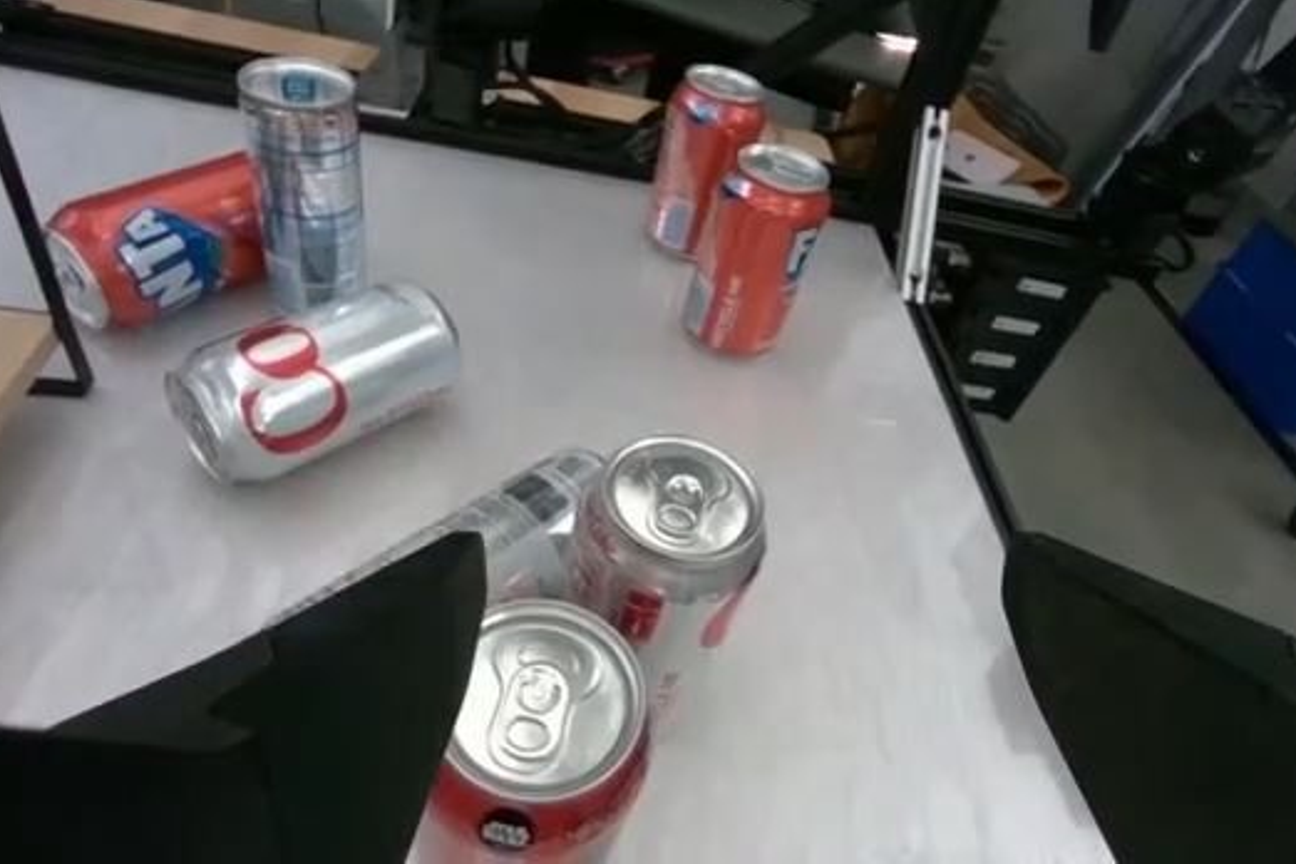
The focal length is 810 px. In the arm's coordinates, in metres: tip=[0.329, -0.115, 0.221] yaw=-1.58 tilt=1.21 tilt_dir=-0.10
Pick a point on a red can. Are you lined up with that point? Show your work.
Red can: pixel (527, 713)
Going straight down, the gripper lands: below the image
Gap right in the image ~ -0.020 m
Gap up in the image ~ 0.030 m
Image right, in the arm's axes = (cos(yaw), sin(yaw)) = (cos(-1.58), sin(-1.58)) = (-0.009, -1.000)
Image up, in the arm's axes = (-sin(yaw), cos(yaw)) = (1.000, -0.009)
Move = gap right * image right + gap up * image up = -0.020 * (-0.009, -1.000) + 0.030 * (1.000, -0.009) = (0.030, 0.020) m
Goal = tip + move = (0.329, -0.115) + (0.030, 0.020) = (0.359, -0.095) m
Distance to move = sqrt(0.030**2 + 0.020**2) = 0.036 m
Lined up (within 0.02 m)? 0.036 >= 0.02, so no
